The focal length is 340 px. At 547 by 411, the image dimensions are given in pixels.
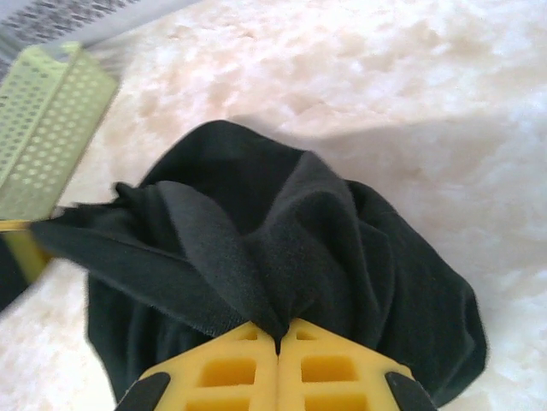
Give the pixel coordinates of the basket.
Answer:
[43,128]

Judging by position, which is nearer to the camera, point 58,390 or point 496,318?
point 496,318

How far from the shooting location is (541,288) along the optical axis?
218 mm

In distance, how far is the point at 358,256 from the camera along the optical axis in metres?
0.123

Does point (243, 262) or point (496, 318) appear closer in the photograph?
point (243, 262)

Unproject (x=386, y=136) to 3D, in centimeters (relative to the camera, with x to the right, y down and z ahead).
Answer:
(10.4, -6.6, 30.8)

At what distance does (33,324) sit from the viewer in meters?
0.439

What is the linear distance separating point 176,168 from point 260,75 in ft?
0.513

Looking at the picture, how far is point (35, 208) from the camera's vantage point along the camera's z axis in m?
0.497

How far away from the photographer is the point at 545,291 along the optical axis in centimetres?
21.6

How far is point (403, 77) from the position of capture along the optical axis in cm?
32.2

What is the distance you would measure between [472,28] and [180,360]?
1.214ft

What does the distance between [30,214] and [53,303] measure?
147mm

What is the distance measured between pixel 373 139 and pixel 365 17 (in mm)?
160

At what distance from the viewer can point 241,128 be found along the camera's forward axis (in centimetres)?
36.5

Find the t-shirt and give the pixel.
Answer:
[256,223]

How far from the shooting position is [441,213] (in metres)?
0.262

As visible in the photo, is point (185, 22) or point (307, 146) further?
point (185, 22)

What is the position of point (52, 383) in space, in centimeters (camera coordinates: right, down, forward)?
(-25.6, 20.1, 38.5)
